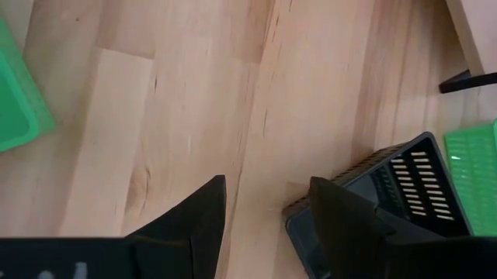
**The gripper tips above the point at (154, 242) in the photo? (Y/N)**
Y.

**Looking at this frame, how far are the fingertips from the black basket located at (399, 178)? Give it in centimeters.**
21.4 centimeters.

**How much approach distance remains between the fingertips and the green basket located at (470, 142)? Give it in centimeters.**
Close to 14.8 centimeters.

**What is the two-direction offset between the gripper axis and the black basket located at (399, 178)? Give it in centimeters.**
Move the gripper 14.9 centimeters right and 7.2 centimeters down.

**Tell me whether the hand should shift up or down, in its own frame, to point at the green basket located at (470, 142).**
You'd move down.

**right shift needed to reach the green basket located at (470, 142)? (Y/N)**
Y

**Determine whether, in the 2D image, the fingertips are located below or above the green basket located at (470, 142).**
In the 2D image, the fingertips are below the green basket located at (470, 142).

